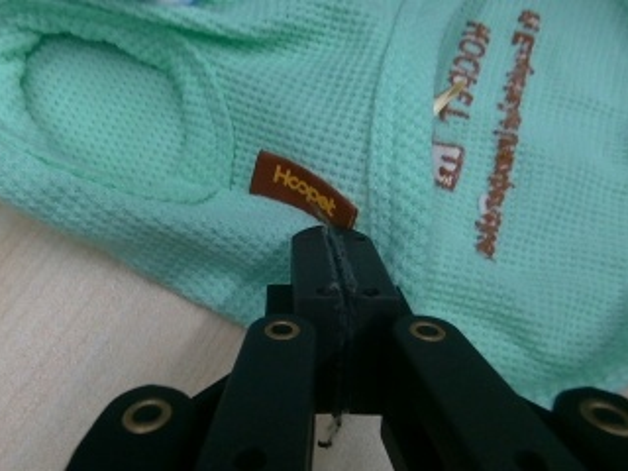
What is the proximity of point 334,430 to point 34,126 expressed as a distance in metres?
0.097

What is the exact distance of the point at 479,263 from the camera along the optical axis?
10.5 centimetres

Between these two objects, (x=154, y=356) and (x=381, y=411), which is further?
(x=154, y=356)

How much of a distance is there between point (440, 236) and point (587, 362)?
4.6 cm

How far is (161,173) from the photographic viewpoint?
3.90 inches

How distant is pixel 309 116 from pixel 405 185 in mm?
37

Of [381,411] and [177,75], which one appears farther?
[177,75]

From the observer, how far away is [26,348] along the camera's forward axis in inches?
4.04

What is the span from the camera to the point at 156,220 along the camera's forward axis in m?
0.088

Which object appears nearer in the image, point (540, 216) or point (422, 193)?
point (422, 193)

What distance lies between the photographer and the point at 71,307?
0.351 ft

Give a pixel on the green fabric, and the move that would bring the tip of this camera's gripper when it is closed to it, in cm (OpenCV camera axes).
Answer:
(564,197), offset (7.1, -1.9, 1.6)

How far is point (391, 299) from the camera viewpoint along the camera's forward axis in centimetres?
7.6

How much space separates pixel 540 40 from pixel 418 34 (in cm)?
4.5

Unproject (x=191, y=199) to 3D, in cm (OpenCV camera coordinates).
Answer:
(-2.8, -0.8, 9.5)

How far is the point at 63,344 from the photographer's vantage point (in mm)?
104

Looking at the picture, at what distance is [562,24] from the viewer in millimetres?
148

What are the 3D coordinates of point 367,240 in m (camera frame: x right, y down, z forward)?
(0.012, 0.001, 0.095)
